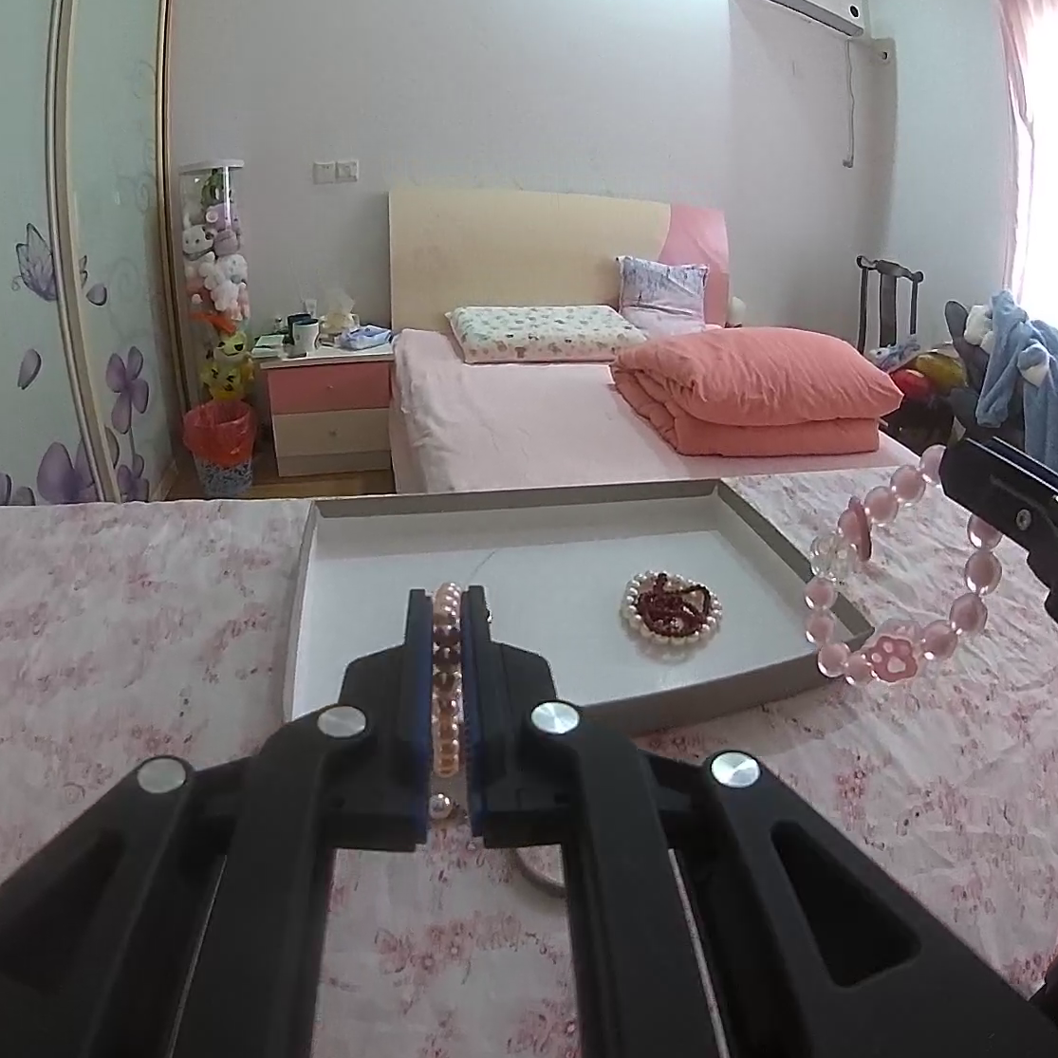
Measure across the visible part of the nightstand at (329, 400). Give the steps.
Physical size ≈ 47.0 cm
Edge pixels: (325, 346), (336, 472)
Size in pixels = sqrt((336 - 325)^2 + (472 - 346)^2) = 126 px
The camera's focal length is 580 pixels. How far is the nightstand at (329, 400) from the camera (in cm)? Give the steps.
Depth = focal length * physical size / size in pixels = 580 * 47.0 / 126 = 216.3 cm
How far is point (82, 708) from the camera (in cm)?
26.0
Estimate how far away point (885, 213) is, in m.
2.35
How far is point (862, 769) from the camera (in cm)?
21.7
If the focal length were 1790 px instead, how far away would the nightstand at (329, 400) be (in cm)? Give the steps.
Depth = focal length * physical size / size in pixels = 1790 * 47.0 / 126 = 667.7 cm
